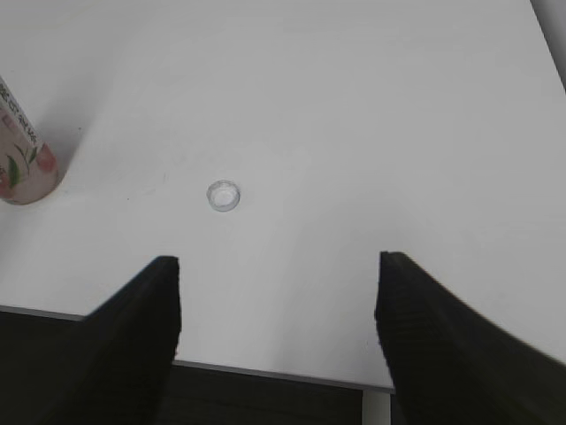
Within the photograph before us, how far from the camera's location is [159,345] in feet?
0.331

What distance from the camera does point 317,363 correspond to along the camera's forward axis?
13.40 inches

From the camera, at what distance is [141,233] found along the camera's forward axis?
16.05 inches

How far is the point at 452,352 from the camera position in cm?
7.5

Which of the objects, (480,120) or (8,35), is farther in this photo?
(8,35)

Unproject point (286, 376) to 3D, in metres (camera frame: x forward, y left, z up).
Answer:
(0.341, -0.001, -0.141)

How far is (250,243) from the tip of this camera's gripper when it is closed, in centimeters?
28.2

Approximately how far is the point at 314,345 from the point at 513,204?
240 mm

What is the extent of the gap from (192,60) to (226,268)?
295 millimetres

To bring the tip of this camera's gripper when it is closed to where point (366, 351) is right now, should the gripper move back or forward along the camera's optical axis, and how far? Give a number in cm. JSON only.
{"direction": "forward", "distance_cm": 22.4}

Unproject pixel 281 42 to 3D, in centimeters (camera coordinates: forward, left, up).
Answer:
(57.1, 0.4, 20.2)

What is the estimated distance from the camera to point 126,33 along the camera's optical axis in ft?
1.911

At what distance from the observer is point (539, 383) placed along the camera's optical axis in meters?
0.064

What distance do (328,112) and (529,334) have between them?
11.53 inches

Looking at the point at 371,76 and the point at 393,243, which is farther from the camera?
the point at 371,76

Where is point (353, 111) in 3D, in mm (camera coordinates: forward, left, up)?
(498, -78, 98)

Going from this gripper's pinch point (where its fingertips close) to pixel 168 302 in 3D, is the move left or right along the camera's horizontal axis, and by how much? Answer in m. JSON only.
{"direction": "left", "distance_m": 0.027}

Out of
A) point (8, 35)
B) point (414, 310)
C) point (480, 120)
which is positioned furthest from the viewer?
point (8, 35)

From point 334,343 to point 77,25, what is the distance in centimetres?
53.3

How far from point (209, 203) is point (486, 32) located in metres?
0.437

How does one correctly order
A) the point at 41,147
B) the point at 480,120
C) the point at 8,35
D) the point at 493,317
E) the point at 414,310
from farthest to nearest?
1. the point at 8,35
2. the point at 480,120
3. the point at 41,147
4. the point at 493,317
5. the point at 414,310

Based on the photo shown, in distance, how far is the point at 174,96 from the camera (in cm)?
51.3

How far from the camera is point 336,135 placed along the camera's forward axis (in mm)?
477

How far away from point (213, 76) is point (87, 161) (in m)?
0.179

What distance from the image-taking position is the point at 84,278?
38.2 centimetres

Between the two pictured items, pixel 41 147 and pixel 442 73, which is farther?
pixel 442 73

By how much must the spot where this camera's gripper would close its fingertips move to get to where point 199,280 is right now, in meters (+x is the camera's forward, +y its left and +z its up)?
(0.259, 0.074, -0.048)
